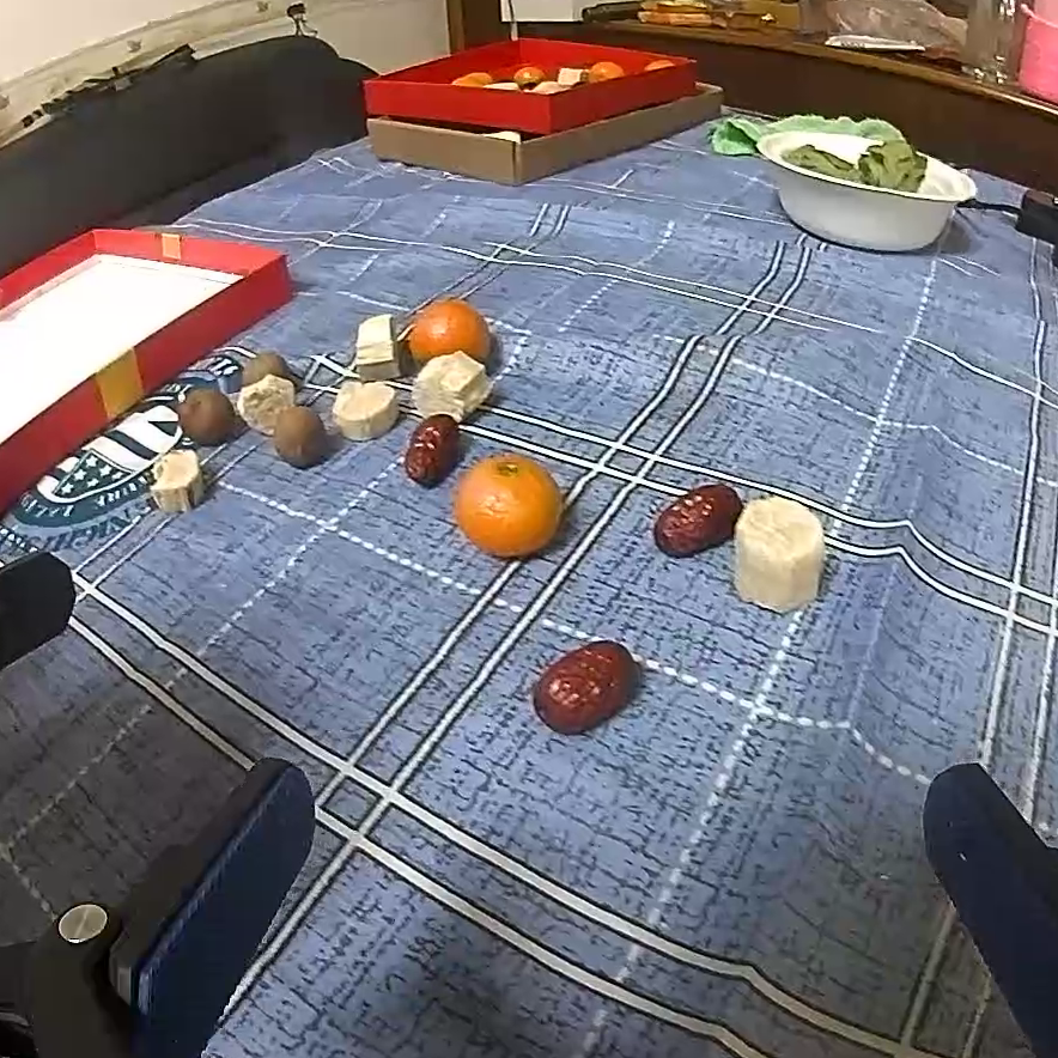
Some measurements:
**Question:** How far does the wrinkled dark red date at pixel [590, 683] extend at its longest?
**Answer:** Around 2.8 centimeters, longest side.

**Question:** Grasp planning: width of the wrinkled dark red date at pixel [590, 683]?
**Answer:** I'd estimate 1.9 centimeters.

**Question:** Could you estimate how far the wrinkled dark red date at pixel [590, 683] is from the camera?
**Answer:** Depth: 18.2 centimeters.

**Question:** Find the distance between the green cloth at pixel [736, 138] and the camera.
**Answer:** It's about 57.5 centimeters away.

